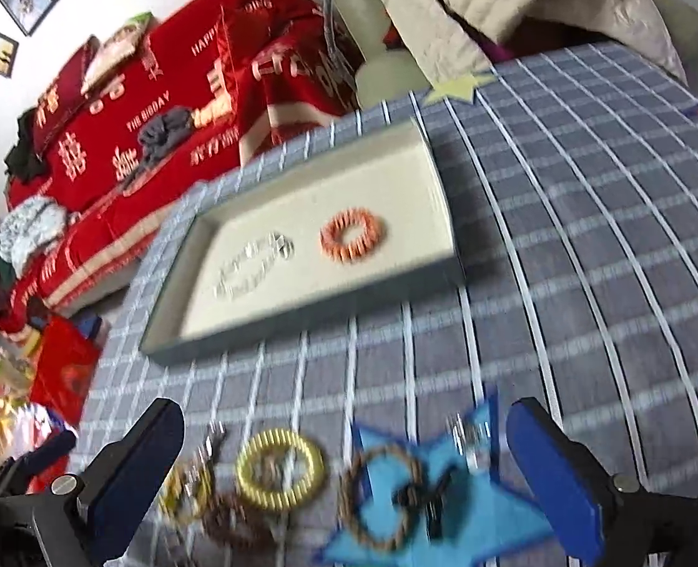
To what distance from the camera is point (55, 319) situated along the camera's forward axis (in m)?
0.542

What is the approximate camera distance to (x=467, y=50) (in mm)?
571

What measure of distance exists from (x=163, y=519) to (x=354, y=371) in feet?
0.617

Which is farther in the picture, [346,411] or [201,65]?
[201,65]

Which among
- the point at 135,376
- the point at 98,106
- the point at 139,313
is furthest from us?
the point at 98,106

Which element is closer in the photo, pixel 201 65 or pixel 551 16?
pixel 551 16

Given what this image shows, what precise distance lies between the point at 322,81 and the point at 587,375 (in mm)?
999

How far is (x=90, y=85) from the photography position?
1383mm

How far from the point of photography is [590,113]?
29.8 cm

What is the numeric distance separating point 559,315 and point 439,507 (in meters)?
0.127

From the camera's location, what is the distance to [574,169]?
26.4 centimetres

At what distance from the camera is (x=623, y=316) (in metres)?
0.178

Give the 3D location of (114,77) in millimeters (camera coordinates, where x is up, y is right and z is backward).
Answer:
(1022, -1144, -1431)

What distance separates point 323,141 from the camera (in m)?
0.496

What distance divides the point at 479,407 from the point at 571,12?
0.735 metres

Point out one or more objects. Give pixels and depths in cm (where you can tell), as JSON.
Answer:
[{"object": "brown bead bracelet", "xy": [381, 497]}, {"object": "cream-lined tray", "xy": [291, 315], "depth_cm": 26.4}, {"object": "silver chain bracelet", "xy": [254, 265]}, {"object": "yellow coil ring", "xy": [281, 469]}, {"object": "orange coil bracelet", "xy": [354, 235]}, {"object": "black clip", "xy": [426, 501], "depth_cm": 15.7}]

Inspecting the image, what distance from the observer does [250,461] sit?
0.217 m

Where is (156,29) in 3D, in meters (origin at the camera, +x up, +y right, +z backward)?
(1.186, -0.885, -1.330)
